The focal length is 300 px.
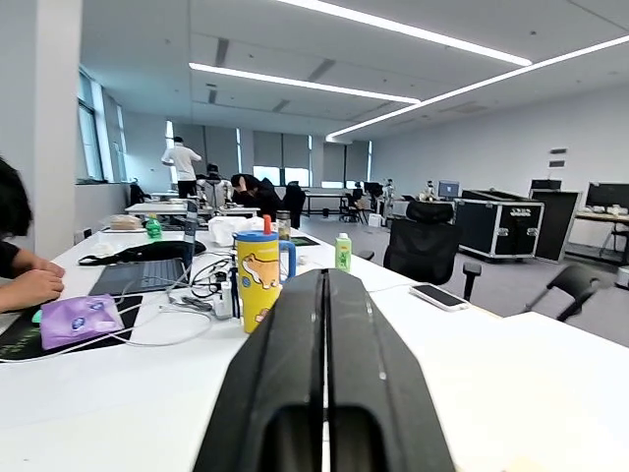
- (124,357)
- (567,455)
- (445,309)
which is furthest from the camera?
(445,309)

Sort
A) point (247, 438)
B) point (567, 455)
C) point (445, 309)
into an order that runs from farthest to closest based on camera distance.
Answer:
point (445, 309) → point (567, 455) → point (247, 438)

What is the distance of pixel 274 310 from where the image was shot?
0.073m

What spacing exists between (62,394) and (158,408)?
15.4 cm

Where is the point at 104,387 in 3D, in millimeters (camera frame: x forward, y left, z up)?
(446, 324, -195)

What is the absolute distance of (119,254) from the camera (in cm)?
112.6

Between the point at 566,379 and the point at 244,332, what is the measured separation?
58.1 cm

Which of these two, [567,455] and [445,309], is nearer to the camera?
[567,455]

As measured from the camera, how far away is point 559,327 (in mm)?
669

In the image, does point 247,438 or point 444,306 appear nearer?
point 247,438

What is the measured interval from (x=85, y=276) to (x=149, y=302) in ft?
1.113

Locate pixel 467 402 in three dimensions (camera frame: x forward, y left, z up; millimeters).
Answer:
(430, -210, -209)

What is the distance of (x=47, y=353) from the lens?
1.738ft

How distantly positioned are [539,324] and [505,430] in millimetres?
407

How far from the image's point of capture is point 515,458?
1.039 feet

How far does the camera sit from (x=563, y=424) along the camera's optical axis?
1.281 feet

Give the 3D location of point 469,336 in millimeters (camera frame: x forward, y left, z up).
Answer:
(623, -309, -166)

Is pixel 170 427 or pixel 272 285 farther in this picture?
pixel 272 285

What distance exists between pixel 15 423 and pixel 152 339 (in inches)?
9.14

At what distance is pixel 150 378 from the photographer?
0.470 meters

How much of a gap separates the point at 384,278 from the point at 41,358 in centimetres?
85.9

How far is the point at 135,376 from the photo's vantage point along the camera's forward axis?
475mm

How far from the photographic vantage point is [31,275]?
671 millimetres
